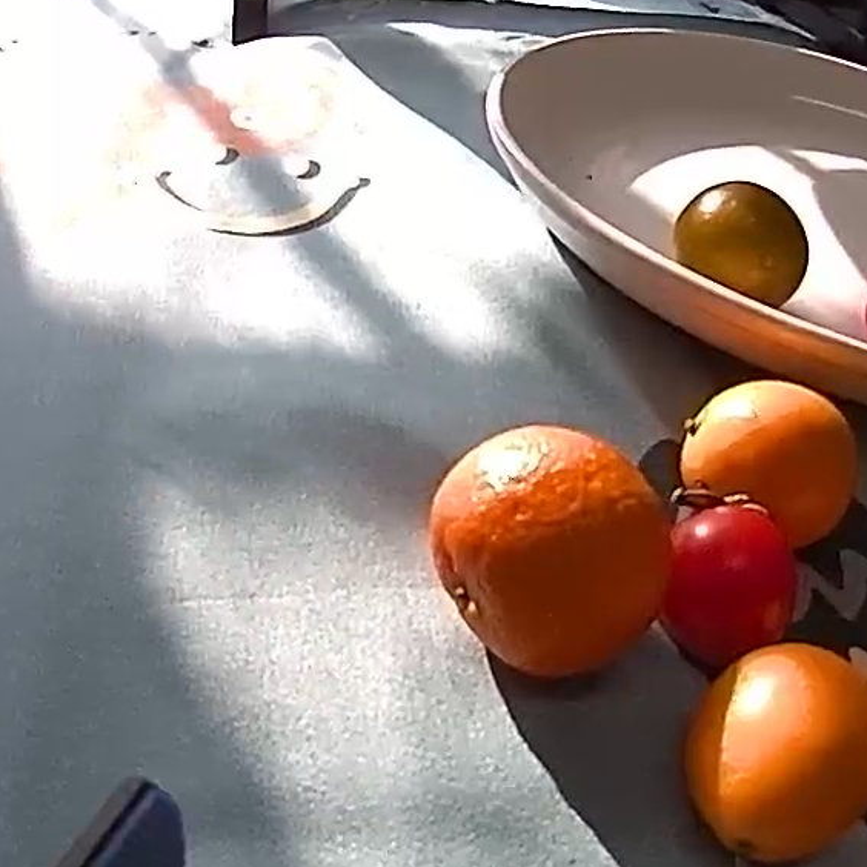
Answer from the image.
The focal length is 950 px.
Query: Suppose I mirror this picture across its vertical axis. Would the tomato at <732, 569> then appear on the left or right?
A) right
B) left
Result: B
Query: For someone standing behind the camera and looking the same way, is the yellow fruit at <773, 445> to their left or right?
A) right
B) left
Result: A
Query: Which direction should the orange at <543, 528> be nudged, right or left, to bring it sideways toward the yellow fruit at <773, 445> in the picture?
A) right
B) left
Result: A
